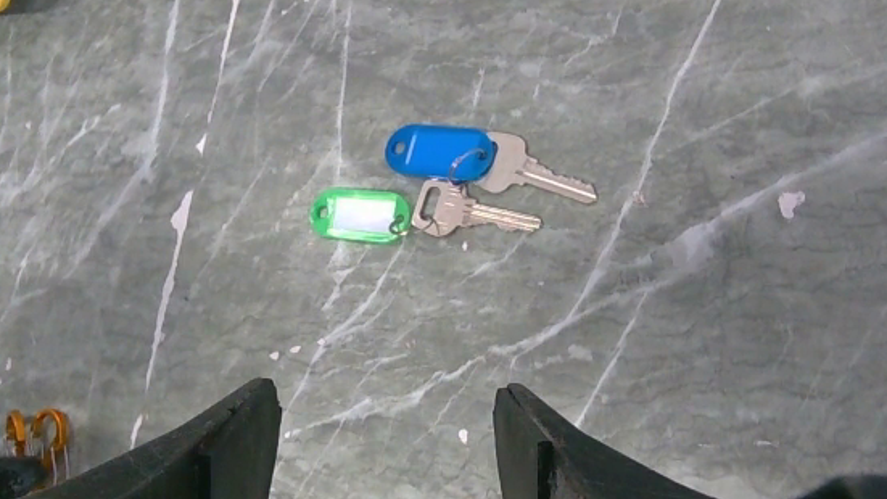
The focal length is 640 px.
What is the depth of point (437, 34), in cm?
27.4
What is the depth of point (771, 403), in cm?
20.8
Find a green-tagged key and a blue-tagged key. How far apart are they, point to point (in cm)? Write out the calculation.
Green-tagged key: at (345, 213), depth ≈ 27.6 cm
Blue-tagged key: at (456, 153), depth ≈ 25.7 cm
Offset across the image ≈ 5.1 cm
Depth offset = 27.6 - 25.7 = 1.9 cm
Straight-line distance = √(offset across the image² + depth offset²) = √(5.1² + 1.9²) = 5.4 cm
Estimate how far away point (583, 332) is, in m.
0.234
